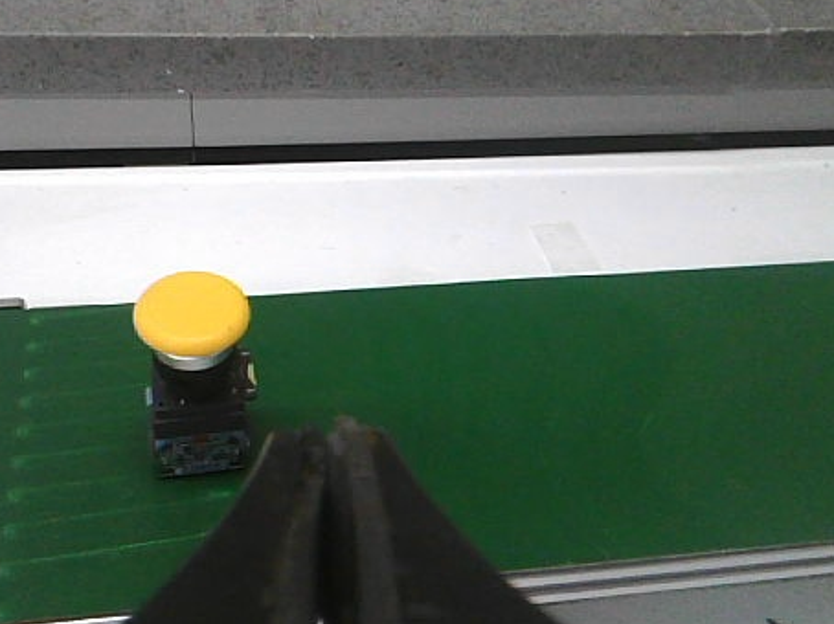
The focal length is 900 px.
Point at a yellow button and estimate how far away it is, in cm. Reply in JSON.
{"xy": [195, 312], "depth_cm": 29.6}
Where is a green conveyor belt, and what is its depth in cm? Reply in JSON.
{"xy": [631, 415], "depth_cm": 37.0}
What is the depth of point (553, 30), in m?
0.564
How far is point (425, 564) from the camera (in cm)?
7.9
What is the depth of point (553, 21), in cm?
57.3
